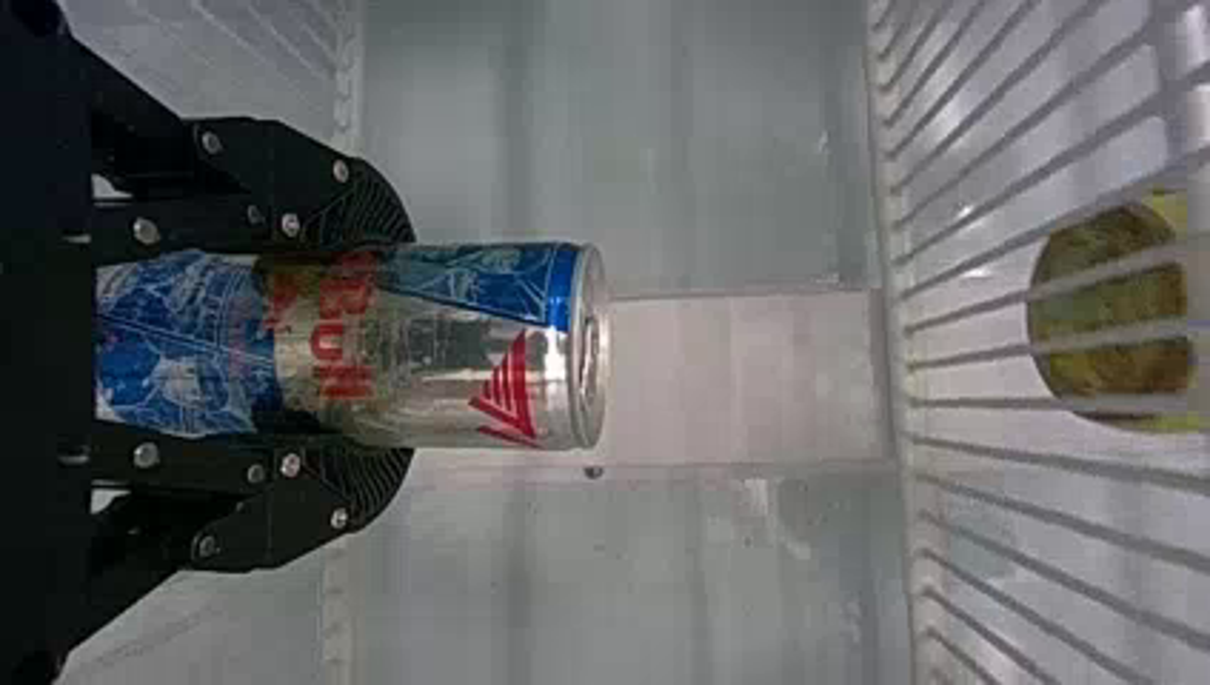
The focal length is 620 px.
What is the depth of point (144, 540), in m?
0.106
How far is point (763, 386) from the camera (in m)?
0.307
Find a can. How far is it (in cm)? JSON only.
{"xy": [492, 343], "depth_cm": 13.6}
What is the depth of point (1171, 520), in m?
0.305
